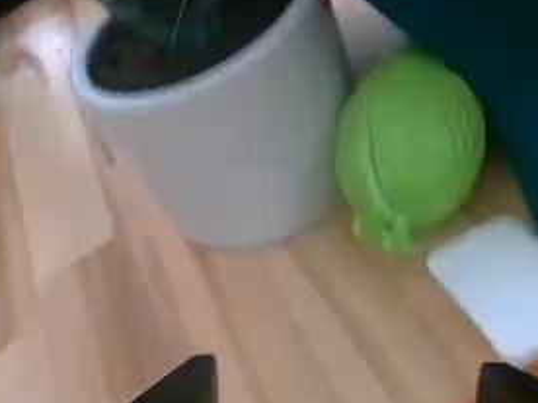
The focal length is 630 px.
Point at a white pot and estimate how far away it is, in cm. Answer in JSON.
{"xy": [211, 100], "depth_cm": 19.9}
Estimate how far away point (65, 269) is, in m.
0.290
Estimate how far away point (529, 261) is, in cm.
20.8
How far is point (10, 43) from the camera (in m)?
0.475
